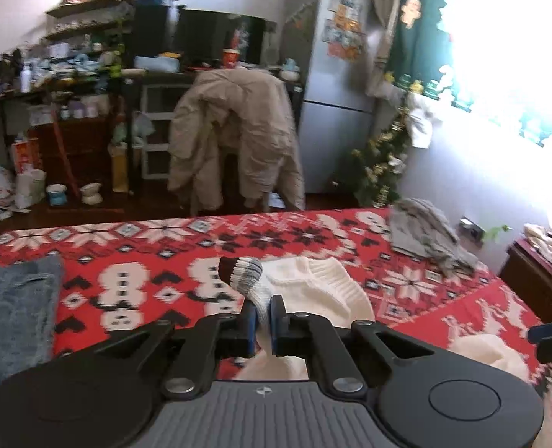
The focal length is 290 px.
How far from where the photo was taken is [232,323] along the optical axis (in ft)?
0.325

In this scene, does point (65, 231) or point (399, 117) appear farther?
point (399, 117)

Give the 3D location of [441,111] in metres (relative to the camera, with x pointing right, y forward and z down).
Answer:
(0.854, 1.197, -0.587)

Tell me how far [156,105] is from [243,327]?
1.880 meters

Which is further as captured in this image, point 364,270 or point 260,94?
point 260,94

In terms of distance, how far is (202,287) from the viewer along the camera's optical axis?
0.360m

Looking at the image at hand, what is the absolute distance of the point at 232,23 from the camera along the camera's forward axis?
1.597 metres

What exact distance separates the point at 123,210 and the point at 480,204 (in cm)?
187.8

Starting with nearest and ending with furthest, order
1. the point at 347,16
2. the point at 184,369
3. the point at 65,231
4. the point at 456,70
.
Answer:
the point at 184,369 < the point at 65,231 < the point at 456,70 < the point at 347,16

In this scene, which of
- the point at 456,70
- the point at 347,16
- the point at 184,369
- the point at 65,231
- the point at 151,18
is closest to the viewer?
the point at 184,369

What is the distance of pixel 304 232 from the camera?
1.719 feet

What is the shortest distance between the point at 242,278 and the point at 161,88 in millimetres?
1829

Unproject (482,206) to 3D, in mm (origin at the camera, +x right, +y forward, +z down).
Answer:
(991, 1101, -94)

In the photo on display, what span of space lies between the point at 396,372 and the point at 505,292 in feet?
1.925

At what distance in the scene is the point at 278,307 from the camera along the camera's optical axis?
0.118m

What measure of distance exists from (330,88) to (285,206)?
78.7cm

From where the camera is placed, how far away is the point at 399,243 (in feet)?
1.707

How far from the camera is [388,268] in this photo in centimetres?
45.9

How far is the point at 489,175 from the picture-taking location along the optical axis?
1.042 metres

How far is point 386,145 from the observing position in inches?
60.21

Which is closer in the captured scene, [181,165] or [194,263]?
[194,263]

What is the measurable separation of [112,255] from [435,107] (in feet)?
4.909

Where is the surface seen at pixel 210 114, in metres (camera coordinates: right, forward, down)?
(-0.255, 1.044, -0.435)
